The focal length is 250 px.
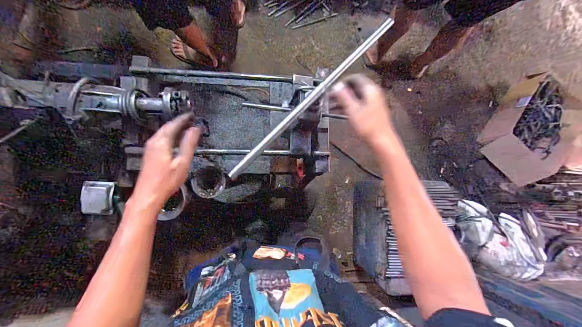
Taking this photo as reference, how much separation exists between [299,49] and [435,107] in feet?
3.03

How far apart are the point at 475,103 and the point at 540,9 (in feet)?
3.49

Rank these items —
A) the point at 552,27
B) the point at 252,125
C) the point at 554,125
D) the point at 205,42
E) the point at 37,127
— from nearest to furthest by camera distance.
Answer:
1. the point at 37,127
2. the point at 252,125
3. the point at 205,42
4. the point at 554,125
5. the point at 552,27

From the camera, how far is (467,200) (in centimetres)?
143.2

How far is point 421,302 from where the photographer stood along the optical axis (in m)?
0.33

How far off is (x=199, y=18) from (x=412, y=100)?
132.5 cm

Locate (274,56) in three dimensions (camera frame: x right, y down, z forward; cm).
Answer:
(-9.8, -63.2, 146.2)

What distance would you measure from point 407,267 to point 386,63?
1.49 metres

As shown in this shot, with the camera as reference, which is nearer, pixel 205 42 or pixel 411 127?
pixel 205 42

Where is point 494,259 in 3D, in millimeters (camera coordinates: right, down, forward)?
(1128, 532, 1380)

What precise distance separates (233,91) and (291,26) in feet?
2.07

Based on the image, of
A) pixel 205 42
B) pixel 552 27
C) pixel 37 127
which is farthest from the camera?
pixel 552 27

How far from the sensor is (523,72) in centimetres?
168.8

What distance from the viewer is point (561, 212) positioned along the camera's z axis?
169.0 centimetres

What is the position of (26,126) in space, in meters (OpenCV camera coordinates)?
(-0.556, -0.078, 0.522)

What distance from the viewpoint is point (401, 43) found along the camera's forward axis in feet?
4.83

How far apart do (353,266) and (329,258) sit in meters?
0.07

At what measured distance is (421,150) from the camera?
1.59 metres

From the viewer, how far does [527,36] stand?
1853 mm

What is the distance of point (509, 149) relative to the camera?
153.4 cm

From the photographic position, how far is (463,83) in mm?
1598

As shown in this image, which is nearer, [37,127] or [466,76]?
[37,127]

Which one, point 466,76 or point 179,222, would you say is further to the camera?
point 466,76
